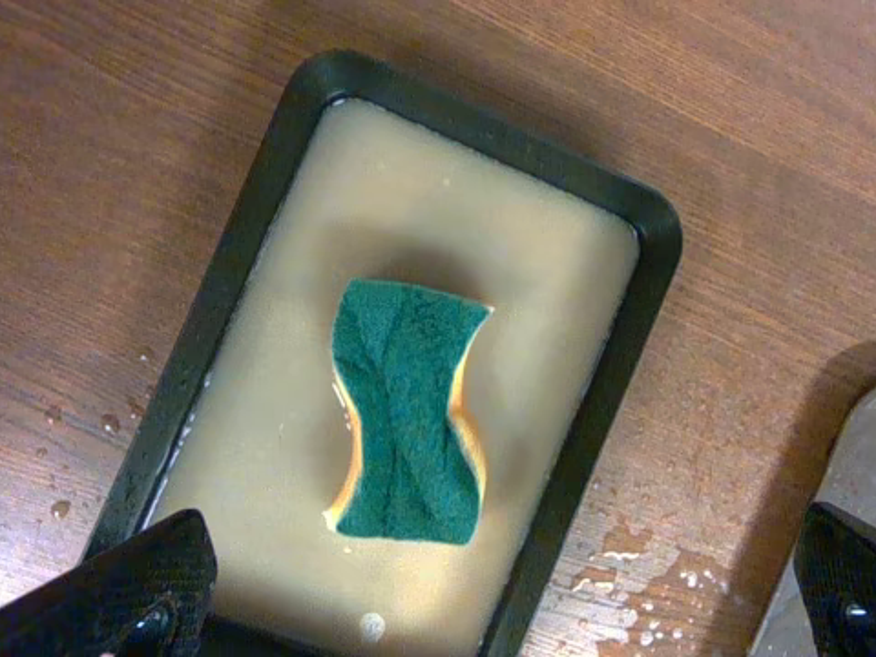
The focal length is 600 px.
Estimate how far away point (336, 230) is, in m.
0.290
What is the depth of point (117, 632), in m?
0.074
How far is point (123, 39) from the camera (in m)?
0.283
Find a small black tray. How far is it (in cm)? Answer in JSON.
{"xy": [338, 75], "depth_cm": 26.8}
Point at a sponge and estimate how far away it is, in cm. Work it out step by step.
Pixel: (407, 325)
Edges: (404, 539), (414, 285)
Apparent size = √((414 - 404)² + (539 - 285)²) = 254 px
True size ≈ 11.4 cm
Depth = focal length × true size / apparent size = 600 × 11.4 / 254 = 26.9 cm
